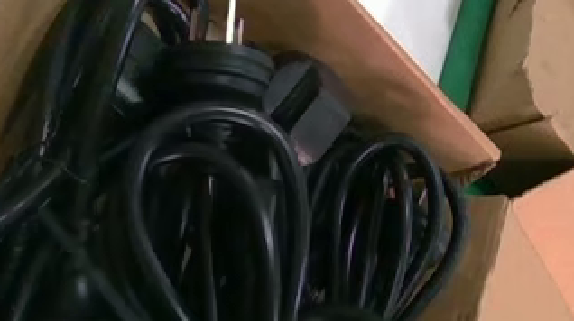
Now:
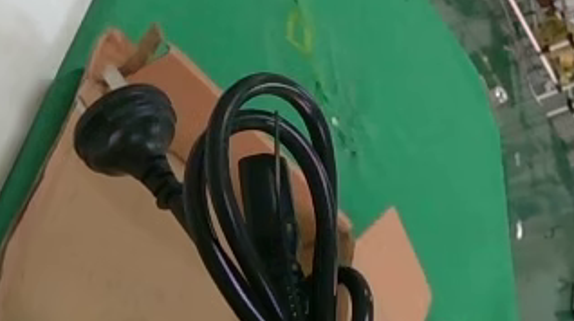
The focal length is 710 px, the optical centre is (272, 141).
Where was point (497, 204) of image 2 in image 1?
out of view
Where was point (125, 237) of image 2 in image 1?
out of view
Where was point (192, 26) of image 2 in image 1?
out of view
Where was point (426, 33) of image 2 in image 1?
out of view
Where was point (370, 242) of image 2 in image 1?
out of view
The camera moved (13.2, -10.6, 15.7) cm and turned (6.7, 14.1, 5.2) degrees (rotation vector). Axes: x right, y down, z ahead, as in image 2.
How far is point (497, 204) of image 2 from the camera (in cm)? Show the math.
Same point in image 1: out of view, so can't triangulate
Depth ≈ 84.2 cm
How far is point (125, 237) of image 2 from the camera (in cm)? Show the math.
Same point in image 1: out of view, so can't triangulate
Depth ≈ 36.5 cm
